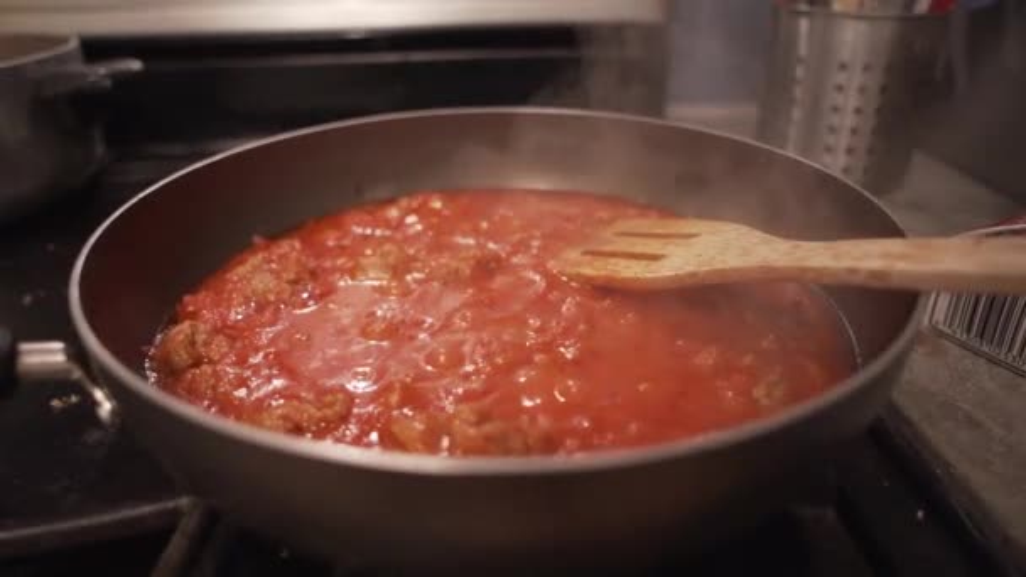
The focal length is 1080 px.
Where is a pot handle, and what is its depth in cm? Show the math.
Position in the image: (86, 76)
Endpoints: (37, 88), (142, 64)
Span in pixels = √((142 − 37)² + (88 − 64)²) = 108 px
True span ≈ 6.2 cm
Distance from the camera = focal length × true span / span in pixels = 1080 × 6.2 / 108 = 62.0 cm
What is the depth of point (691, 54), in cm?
81.1
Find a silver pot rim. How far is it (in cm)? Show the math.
Position in the image: (480, 464)
Endpoints: (81, 336), (885, 370)
Span in pixels = √((885 − 81)² + (370 − 336)²) = 805 px
True span ≈ 24.9 cm
Distance from the camera = focal length × true span / span in pixels = 1080 × 24.9 / 805 = 33.4 cm
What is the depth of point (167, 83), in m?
0.729
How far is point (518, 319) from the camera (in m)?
0.517
